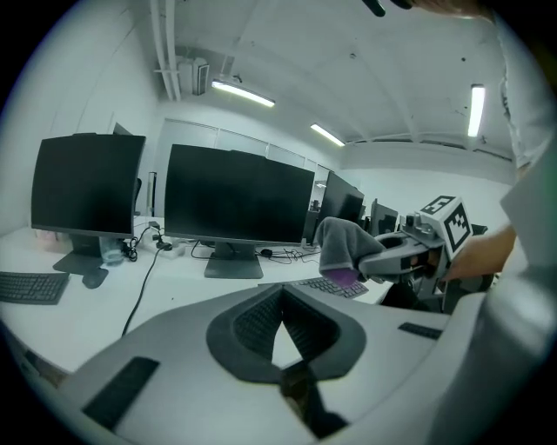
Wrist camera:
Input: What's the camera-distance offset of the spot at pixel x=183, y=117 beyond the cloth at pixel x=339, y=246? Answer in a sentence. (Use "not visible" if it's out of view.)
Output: It's 1756 mm farther away.
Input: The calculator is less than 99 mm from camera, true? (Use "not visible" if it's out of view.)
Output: not visible
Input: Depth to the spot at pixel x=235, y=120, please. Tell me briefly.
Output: Looks like 2452 mm.
